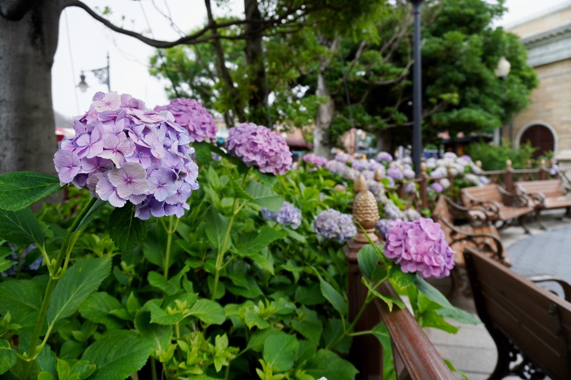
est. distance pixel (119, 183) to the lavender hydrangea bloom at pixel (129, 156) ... 31 millimetres
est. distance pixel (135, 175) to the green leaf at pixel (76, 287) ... 206 millimetres
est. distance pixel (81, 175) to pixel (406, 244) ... 435 millimetres
